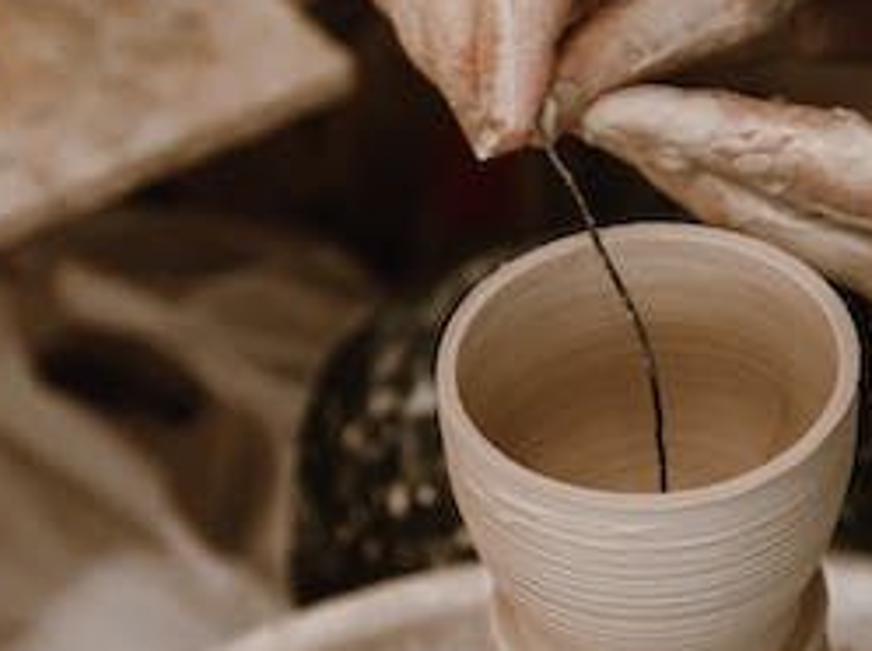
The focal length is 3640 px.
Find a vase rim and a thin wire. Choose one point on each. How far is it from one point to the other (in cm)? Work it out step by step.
Vase rim: at (656, 498), depth ≈ 81.2 cm
Thin wire: at (625, 302), depth ≈ 89.3 cm
Offset in the image plane ≈ 5.2 cm
Depth offset = 89.3 - 81.2 = 8.1 cm
Total distance = √(offset in the image plane² + depth offset²) = √(5.2² + 8.1²) = 9.6 cm
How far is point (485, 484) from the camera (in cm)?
82.7
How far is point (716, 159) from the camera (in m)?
0.902
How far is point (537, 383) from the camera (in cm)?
89.7
